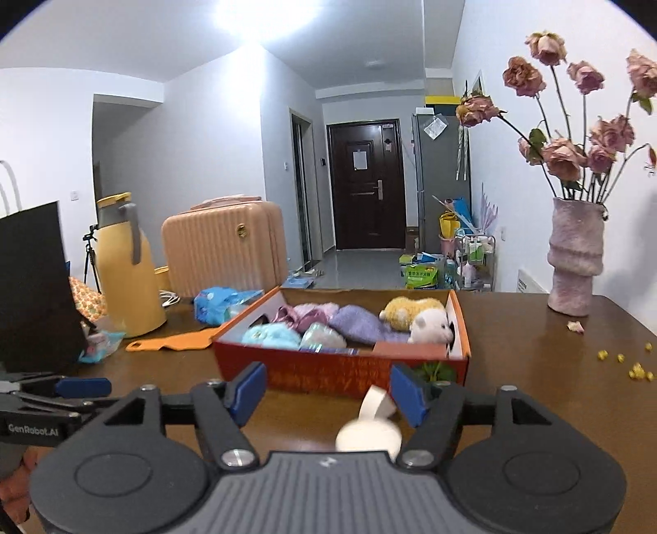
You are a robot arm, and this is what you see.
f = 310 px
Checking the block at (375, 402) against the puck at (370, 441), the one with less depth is the puck.
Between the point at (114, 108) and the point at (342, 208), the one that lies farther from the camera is the point at (342, 208).
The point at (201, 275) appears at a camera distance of 0.72 metres.
